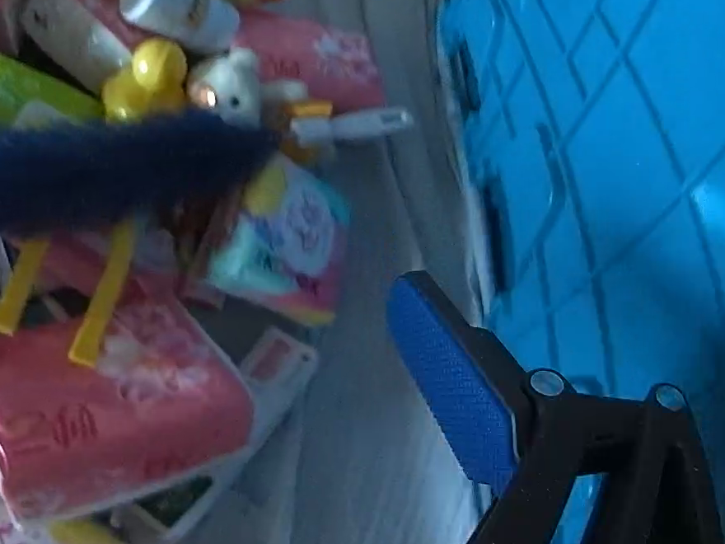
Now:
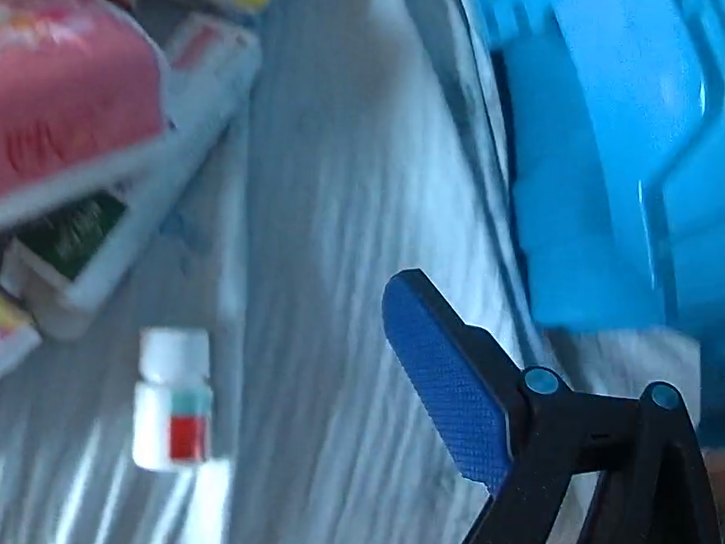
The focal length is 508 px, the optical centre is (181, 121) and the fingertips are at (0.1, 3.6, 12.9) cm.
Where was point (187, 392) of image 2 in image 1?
out of view
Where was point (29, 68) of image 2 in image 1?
[163, 414]
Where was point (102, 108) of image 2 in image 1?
[212, 438]
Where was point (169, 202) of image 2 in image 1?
[239, 470]
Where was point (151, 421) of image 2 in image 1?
out of view
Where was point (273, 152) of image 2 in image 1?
[319, 424]
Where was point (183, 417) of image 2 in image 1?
out of view
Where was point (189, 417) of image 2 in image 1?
out of view
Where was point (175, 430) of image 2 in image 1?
out of view
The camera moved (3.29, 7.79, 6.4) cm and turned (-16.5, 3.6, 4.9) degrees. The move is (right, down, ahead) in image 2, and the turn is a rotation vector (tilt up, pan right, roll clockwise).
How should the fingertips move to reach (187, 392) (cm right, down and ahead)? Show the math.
Match in image 1: out of view, so can't triangulate
Estimated depth ≈ 15.4 cm
Right of the camera ≈ 0.2 cm
Down from the camera ≈ 9.1 cm
From the fingertips = (right, down, depth) − fingertips = (0.2, 9.1, 15.4) − (0.1, 3.6, 12.9) = (0.1, 5.5, 2.5) cm
Would the fingertips close on that exact spot? no
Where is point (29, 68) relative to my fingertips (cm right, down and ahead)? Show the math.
Match in image 1: (163, 414)
Lens distortion: too large to triangulate
Estimated depth ≈ 14.3 cm
Right of the camera = (x − centre x) × depth ÷ focal length = (29 − 181) × 14.3 ÷ 508 = -4.3 cm
Down from the camera = (y − centre y) × depth ÷ focal length = (68 − 121) × 14.3 ÷ 508 = -1.5 cm
From the fingertips = (right, down, depth) − fingertips = (-4.3, -1.5, 14.3) − (0.1, 3.6, 12.9) = (-4.4, -5.1, 1.4) cm
Would the fingertips close on that exact spot? no
